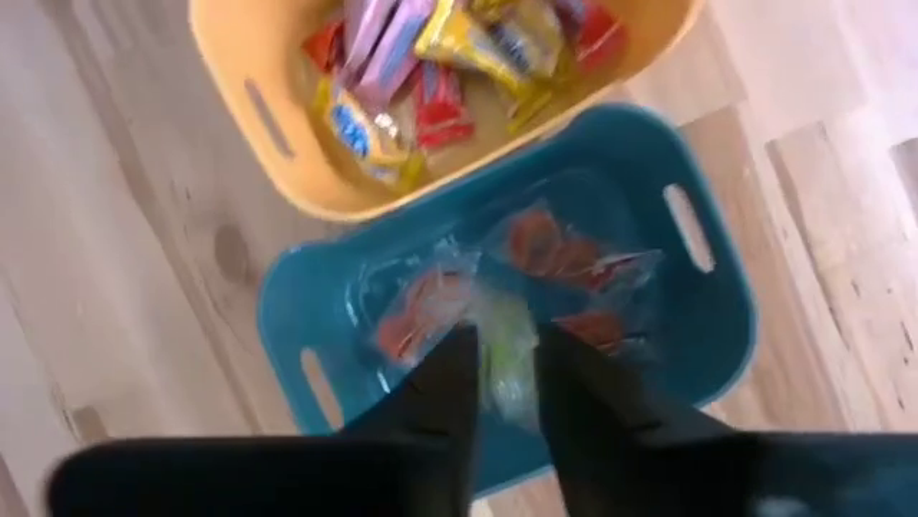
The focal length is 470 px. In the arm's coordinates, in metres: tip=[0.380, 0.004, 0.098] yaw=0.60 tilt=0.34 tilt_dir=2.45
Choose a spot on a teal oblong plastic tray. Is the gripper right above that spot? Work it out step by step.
Teal oblong plastic tray: pixel (689, 309)
Spot straight below the gripper: (512, 293)
Error right in the image: about 0.064 m
Error up in the image: about -0.002 m
Image right, in the arm's axes = (cos(yaw), sin(yaw)) = (cos(0.60), sin(0.60)) = (0.825, 0.565)
Image up, in the arm's axes = (-sin(yaw), cos(yaw)) = (-0.565, 0.825)
Move = error right * image right + error up * image up = 0.064 * (0.825, 0.565) + (-0.002) * (-0.565, 0.825) = (0.054, 0.035) m
New position = tip + move = (0.380, 0.004) + (0.054, 0.035) = (0.434, 0.039) m
Length of the move = sqrt(0.054^2 + 0.035^2) = 0.064 m
Lined up (within 0.02 m)? 0.064 >= 0.02, so no
